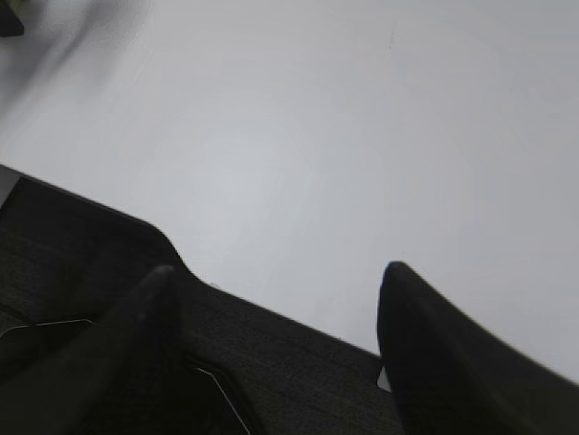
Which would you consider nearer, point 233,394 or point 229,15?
point 229,15

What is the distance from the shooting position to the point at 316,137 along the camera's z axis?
34.6cm

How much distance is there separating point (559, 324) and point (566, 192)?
0.092 metres

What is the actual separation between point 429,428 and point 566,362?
0.256 meters

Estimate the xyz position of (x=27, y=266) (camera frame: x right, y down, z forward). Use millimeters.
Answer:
(-572, 107, 1034)

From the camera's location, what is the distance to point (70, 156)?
34.6 cm

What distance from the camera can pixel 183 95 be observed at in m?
0.360

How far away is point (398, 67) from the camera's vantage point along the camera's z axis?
14.32 inches

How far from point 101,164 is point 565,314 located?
0.331 m

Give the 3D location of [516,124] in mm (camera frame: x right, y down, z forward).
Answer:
(166, -69, 347)

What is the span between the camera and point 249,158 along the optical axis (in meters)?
0.342

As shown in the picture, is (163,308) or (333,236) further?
(333,236)

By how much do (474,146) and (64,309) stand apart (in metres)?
0.935

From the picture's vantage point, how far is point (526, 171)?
335mm

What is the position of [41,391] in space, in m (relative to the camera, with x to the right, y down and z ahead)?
(-0.036, 0.025, 0.070)

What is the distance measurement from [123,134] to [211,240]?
0.354ft

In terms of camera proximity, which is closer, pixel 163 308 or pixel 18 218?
pixel 163 308

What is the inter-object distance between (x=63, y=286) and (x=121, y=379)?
1.051m

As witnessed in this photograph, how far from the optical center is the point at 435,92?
356 mm

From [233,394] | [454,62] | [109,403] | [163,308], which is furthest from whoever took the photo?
[233,394]

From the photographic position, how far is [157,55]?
37.1 cm

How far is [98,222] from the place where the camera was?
1.061 metres

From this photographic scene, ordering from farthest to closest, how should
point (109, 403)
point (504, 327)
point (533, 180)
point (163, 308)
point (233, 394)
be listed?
1. point (233, 394)
2. point (533, 180)
3. point (504, 327)
4. point (163, 308)
5. point (109, 403)
